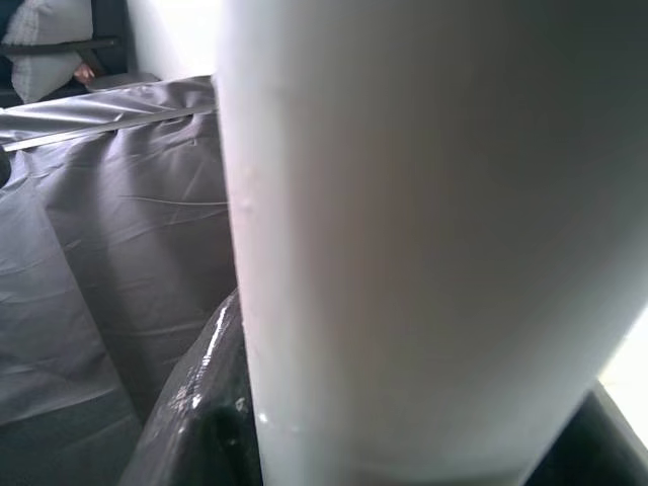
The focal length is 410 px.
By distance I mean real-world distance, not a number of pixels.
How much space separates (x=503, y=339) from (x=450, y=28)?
0.038 m

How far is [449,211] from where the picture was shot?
4.7cm

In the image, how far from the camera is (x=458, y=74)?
40 mm

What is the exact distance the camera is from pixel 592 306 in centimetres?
5.0

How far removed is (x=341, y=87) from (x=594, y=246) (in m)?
0.034

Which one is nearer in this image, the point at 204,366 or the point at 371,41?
the point at 371,41

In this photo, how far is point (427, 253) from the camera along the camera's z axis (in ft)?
0.160

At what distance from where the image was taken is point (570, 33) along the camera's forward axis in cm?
3.7

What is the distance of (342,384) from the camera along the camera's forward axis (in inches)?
2.28

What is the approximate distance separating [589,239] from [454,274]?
0.016 meters

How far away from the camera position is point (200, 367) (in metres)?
0.065

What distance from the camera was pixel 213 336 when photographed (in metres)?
0.069

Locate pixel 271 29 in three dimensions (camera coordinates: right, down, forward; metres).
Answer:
(-0.006, -0.022, 0.044)

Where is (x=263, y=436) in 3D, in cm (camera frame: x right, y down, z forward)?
(-1.0, 3.1, 6.4)

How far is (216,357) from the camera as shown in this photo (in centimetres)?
6.4

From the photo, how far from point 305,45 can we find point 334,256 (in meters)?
0.024

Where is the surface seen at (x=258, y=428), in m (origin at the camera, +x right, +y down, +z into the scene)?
(-0.010, 0.030, 0.064)

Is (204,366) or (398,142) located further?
(204,366)
